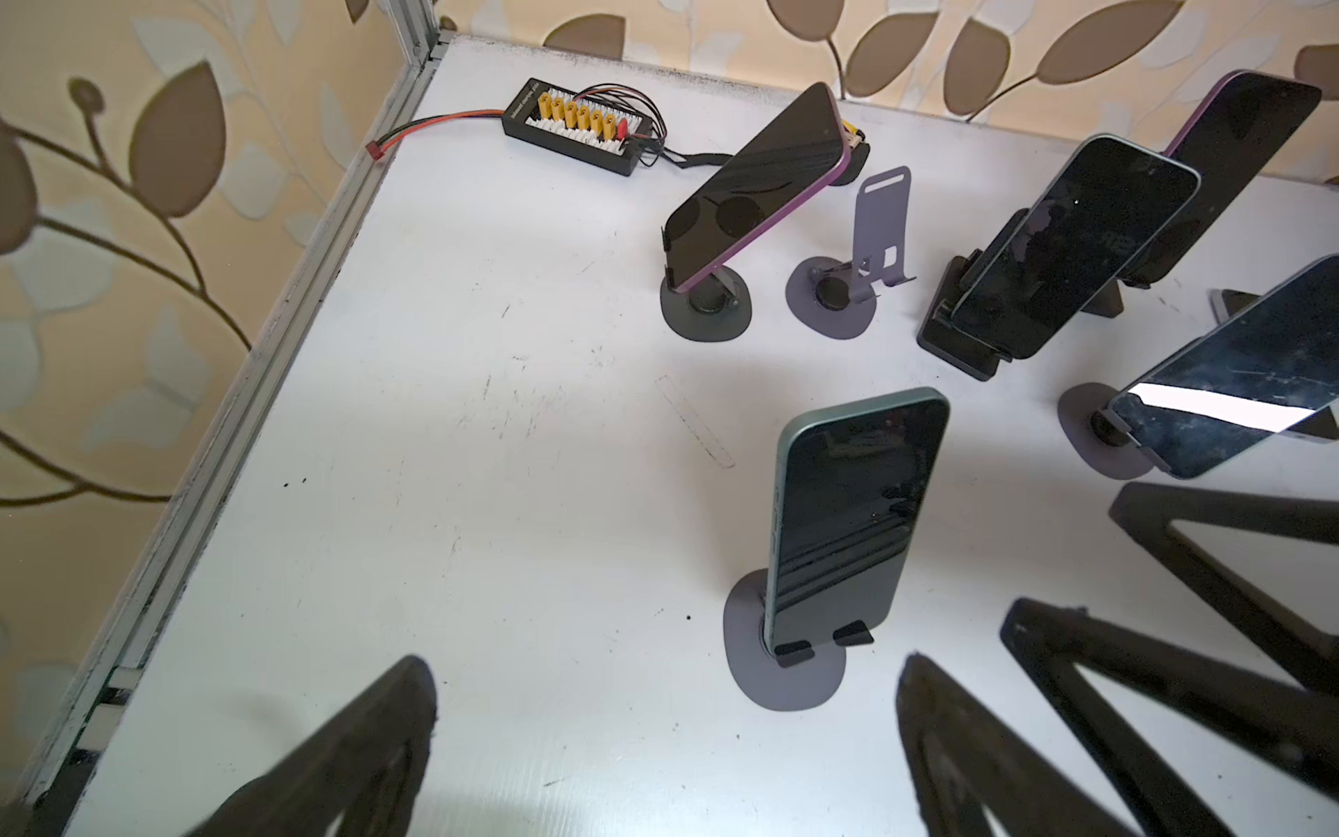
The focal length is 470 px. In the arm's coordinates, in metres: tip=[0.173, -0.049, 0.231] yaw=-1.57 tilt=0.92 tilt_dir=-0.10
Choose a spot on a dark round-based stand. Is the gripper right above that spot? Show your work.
Dark round-based stand: pixel (783, 690)
Where the gripper would land: (621, 666)
Offset right in the image ≈ 0.105 m
Offset up in the image ≈ -0.014 m
Image right, in the arm's axes = (cos(yaw), sin(yaw)) = (cos(-1.57), sin(-1.57)) = (0.001, -1.000)
Image up, in the arm's axes = (-sin(yaw), cos(yaw)) = (1.000, 0.001)
Move = offset right × image right + offset up × image up = 0.105 × (0.001, -1.000) + (-0.014) × (1.000, 0.001) = (-0.014, -0.105) m
New position = tip + move = (0.173, -0.049) + (-0.014, -0.105) = (0.159, -0.154) m
Distance to move = √((-0.014)² + (-0.105)²) = 0.106 m
Lined up (within 0.02 m)? 0.106 ≥ 0.02, so no
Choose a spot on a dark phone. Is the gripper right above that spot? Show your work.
Dark phone: pixel (1109, 201)
Where the gripper would land: (621, 666)
Offset right in the image ≈ 0.311 m
Offset up in the image ≈ 0.258 m
Image right, in the arm's axes = (cos(yaw), sin(yaw)) = (cos(-1.57), sin(-1.57)) = (0.001, -1.000)
Image up, in the arm's axes = (-sin(yaw), cos(yaw)) = (1.000, 0.001)
Move = offset right × image right + offset up × image up = 0.311 × (0.001, -1.000) + 0.258 × (1.000, 0.001) = (0.258, -0.311) m
New position = tip + move = (0.173, -0.049) + (0.258, -0.311) = (0.431, -0.360) m
Distance to move = √(0.258² + (-0.311)²) = 0.404 m
Lined up (within 0.02 m)? 0.404 ≥ 0.02, so no
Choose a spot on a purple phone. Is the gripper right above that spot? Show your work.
Purple phone: pixel (797, 155)
Where the gripper would land: (621, 666)
Offset right in the image ≈ 0.096 m
Offset up in the image ≈ 0.269 m
Image right, in the arm's axes = (cos(yaw), sin(yaw)) = (cos(-1.57), sin(-1.57)) = (0.001, -1.000)
Image up, in the arm's axes = (-sin(yaw), cos(yaw)) = (1.000, 0.001)
Move = offset right × image right + offset up × image up = 0.096 × (0.001, -1.000) + 0.269 × (1.000, 0.001) = (0.269, -0.096) m
New position = tip + move = (0.173, -0.049) + (0.269, -0.096) = (0.442, -0.145) m
Distance to move = √(0.269² + (-0.096)²) = 0.286 m
Lined up (within 0.02 m)? 0.286 ≥ 0.02, so no
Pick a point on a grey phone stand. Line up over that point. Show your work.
Grey phone stand: pixel (830, 289)
Where the gripper would land: (621, 666)
Offset right in the image ≈ 0.182 m
Offset up in the image ≈ 0.290 m
Image right, in the arm's axes = (cos(yaw), sin(yaw)) = (cos(-1.57), sin(-1.57)) = (0.001, -1.000)
Image up, in the arm's axes = (-sin(yaw), cos(yaw)) = (1.000, 0.001)
Move = offset right × image right + offset up × image up = 0.182 × (0.001, -1.000) + 0.290 × (1.000, 0.001) = (0.290, -0.182) m
New position = tip + move = (0.173, -0.049) + (0.290, -0.182) = (0.463, -0.231) m
Distance to move = √(0.290² + (-0.182)²) = 0.342 m
Lined up before the move (within 0.02 m)? 0.342 ≥ 0.02, so no
